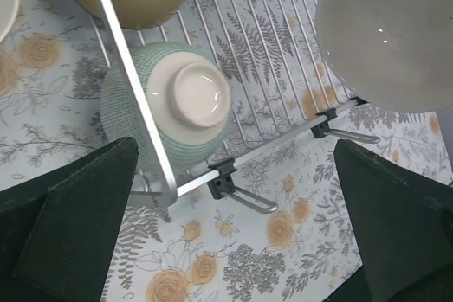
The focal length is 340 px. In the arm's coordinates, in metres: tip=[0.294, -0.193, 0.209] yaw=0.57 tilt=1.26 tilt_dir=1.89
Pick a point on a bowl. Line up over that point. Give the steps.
Bowl: pixel (410, 13)
Spot straight below the gripper: (104, 175)
Gap right in the image ≈ 0.124 m
Gap up in the image ≈ 0.101 m
Image right, in the arm's axes = (cos(yaw), sin(yaw)) = (cos(0.57), sin(0.57)) = (0.842, 0.540)
Image up, in the arm's axes = (-sin(yaw), cos(yaw)) = (-0.540, 0.842)
Move = gap right * image right + gap up * image up = 0.124 * (0.842, 0.540) + 0.101 * (-0.540, 0.842) = (0.050, 0.152) m
Goal = tip + move = (0.294, -0.193) + (0.050, 0.152) = (0.344, -0.041) m
Length of the move = sqrt(0.050^2 + 0.152^2) = 0.160 m
Lined up already (within 0.02 m)? 0.160 >= 0.02, so no
